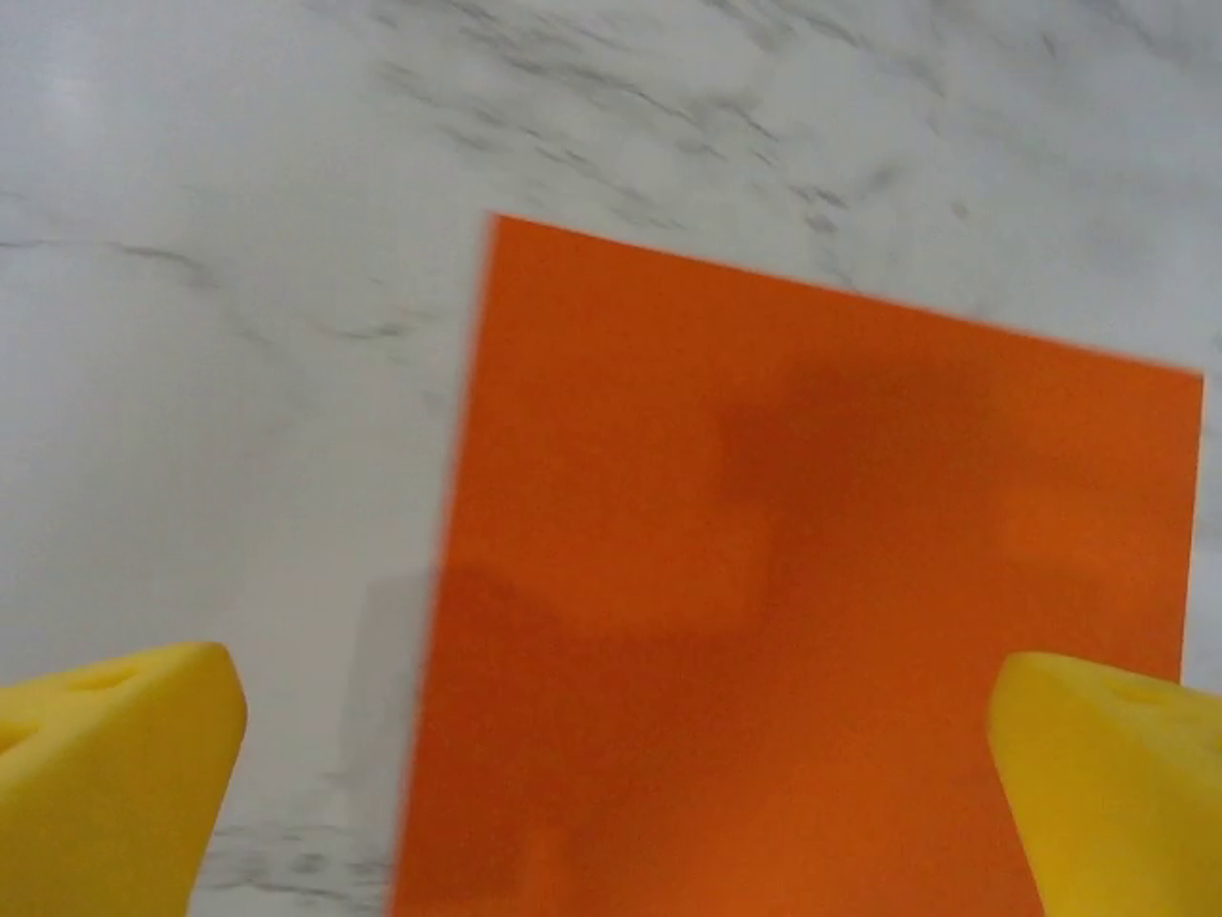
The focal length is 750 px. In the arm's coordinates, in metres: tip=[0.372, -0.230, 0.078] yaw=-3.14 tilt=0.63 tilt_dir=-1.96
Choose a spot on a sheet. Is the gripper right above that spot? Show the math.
Sheet: at (802, 575)
Going straight down, the gripper lands at: (534, 612)
Error right in the picture ~ 0.062 m
Error up in the picture ~ 0.007 m
Picture right, in the arm's axes = (cos(yaw), sin(yaw)) = (cos(-3.14), sin(-3.14)) = (-1.000, -0.002)
Picture up, in the arm's axes = (-sin(yaw), cos(yaw)) = (0.002, -1.000)
Move = error right * picture right + error up * picture up = 0.062 * (-1.000, -0.002) + 0.007 * (0.002, -1.000) = (-0.062, -0.007) m
Goal = tip + move = (0.372, -0.230) + (-0.062, -0.007) = (0.310, -0.237) m
Distance to move = sqrt((-0.062)**2 + (-0.007)**2) = 0.062 m
Lined up (within 0.02 m)? 0.062 >= 0.02, so no
